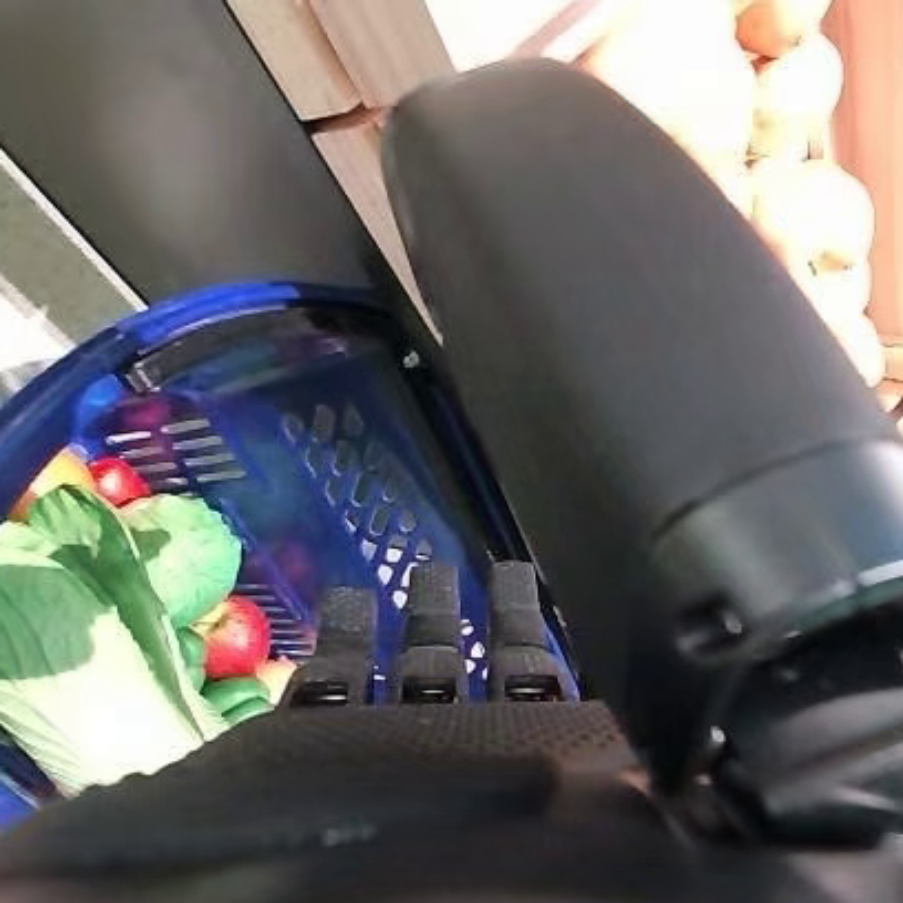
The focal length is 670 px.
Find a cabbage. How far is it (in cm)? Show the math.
Pixel: (187, 543)
Opposite edges: (163, 497), (215, 602)
Size in the image = sqrt((215 - 163)^2 + (602 - 497)^2) = 117 px
Actual size ≈ 7.8 cm
Distance from the camera = focal length * actual size / size in the image = 670 * 7.8 / 117 = 44.7 cm
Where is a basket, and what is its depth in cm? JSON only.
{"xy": [266, 399], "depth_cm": 40.8}
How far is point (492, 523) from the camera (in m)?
0.408
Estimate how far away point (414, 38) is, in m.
0.179
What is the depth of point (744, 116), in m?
0.350
